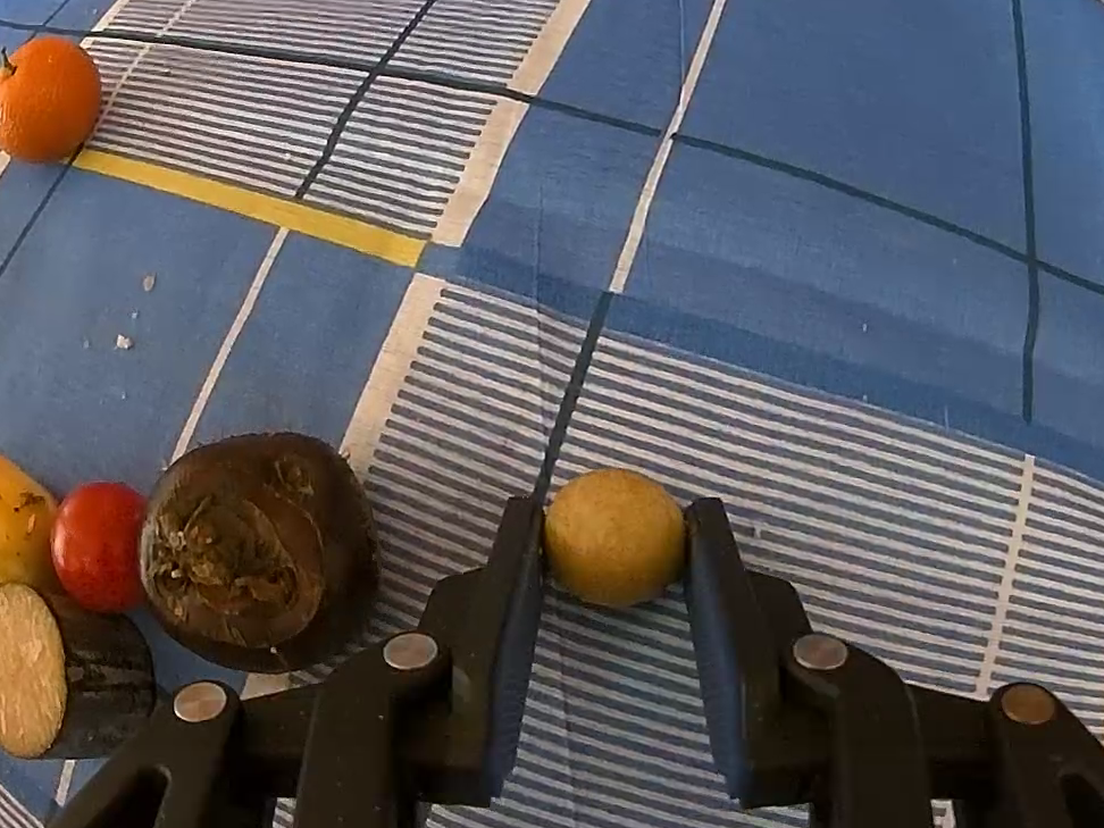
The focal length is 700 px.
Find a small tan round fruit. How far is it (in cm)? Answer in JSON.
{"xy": [613, 537], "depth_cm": 10.9}
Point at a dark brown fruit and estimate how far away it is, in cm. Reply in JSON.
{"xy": [260, 550], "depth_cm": 9.9}
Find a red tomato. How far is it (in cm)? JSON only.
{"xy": [99, 544], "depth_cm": 9.9}
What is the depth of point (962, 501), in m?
0.125
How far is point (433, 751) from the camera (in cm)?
6.5
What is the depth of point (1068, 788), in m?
0.051
